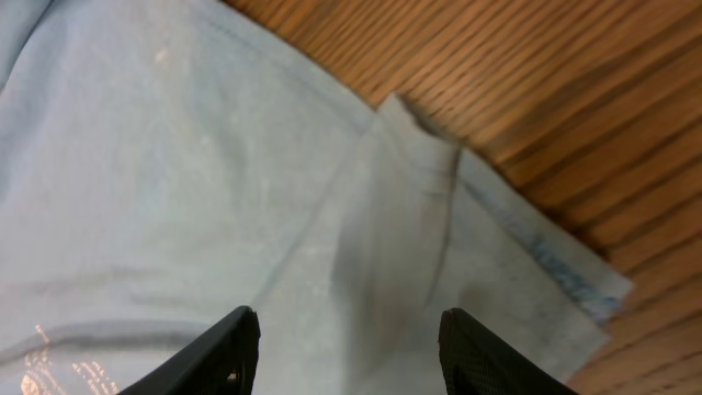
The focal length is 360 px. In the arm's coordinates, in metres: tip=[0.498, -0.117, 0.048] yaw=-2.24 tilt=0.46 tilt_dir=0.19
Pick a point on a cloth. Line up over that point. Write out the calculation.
Cloth: at (215, 190)
Where the gripper would land: (393, 266)
Offset right in the picture ≈ -0.090 m
Offset up in the picture ≈ 0.025 m
Picture right, in the arm's axes = (cos(yaw), sin(yaw)) = (cos(-2.24), sin(-2.24)) = (-0.620, -0.784)
Picture up, in the arm's axes = (-sin(yaw), cos(yaw)) = (0.784, -0.620)
Move = offset right × picture right + offset up × picture up = -0.090 × (-0.620, -0.784) + 0.025 × (0.784, -0.620) = (0.075, 0.055) m
Goal = tip + move = (0.498, -0.117) + (0.075, 0.055) = (0.573, -0.062) m
Length of the move = √(0.075² + 0.055²) = 0.093 m
Lined up to begin with (within 0.02 m)? 0.093 ≥ 0.02, so no
